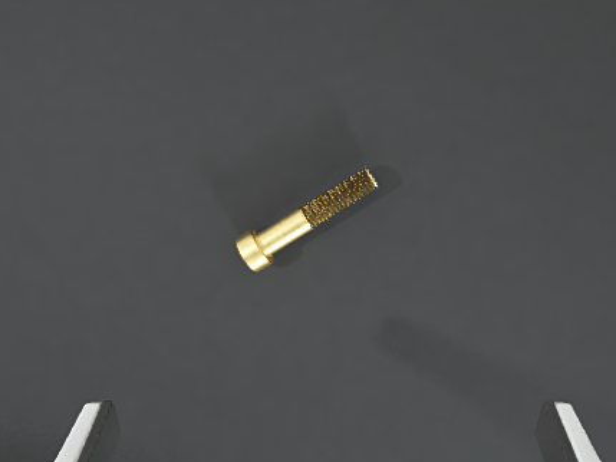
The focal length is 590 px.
Looking through the camera, the bolt near <300, 221> is about 17.3cm away.
The nearer to the camera, of the spot at <69, 382> and the spot at <109, 19>, is the spot at <109, 19>.
From where the picture was taken, the spot at <73, 329> is about 19.6cm away.
